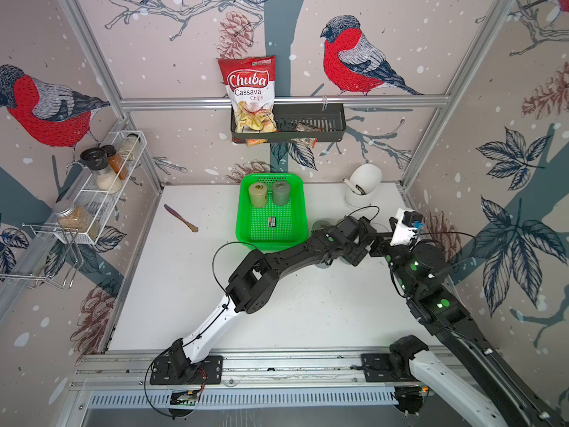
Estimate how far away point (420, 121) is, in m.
1.068
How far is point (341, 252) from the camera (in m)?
0.732
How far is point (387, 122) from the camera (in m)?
1.059
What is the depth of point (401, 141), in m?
1.119
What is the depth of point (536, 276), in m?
0.667
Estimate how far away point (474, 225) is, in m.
0.853
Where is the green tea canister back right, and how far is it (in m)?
(280, 188), 1.086 m
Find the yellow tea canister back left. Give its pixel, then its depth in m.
(258, 190), 1.085 m
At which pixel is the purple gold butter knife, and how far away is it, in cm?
(194, 228), 106.6 cm
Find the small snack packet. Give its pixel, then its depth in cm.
(302, 127), 92.5 cm
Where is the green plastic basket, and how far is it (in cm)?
(272, 214), 110.7 cm
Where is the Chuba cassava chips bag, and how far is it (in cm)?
(251, 100), 85.1 cm
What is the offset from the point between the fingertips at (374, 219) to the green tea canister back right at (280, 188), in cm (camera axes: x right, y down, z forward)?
-24.2, -10.8, 37.9
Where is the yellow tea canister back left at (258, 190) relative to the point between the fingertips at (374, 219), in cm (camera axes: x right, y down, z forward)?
-33.4, -9.9, 37.8
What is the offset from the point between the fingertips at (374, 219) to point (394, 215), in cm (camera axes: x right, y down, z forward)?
0.7, -1.5, -9.9
